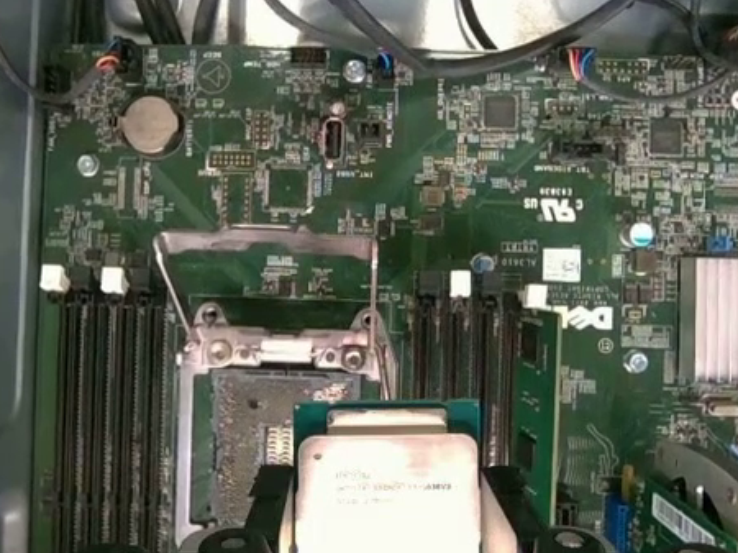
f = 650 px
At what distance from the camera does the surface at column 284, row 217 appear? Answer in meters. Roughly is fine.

0.23 m or so.

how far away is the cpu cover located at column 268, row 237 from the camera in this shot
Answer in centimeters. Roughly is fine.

Roughly 23 cm.

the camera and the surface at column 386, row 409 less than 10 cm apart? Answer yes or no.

no

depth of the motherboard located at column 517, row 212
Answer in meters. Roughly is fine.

The depth is 0.23 m.

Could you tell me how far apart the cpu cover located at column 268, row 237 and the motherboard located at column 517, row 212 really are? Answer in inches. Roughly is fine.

Around 3 in.

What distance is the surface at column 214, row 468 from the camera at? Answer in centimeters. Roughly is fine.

It's about 23 cm away.

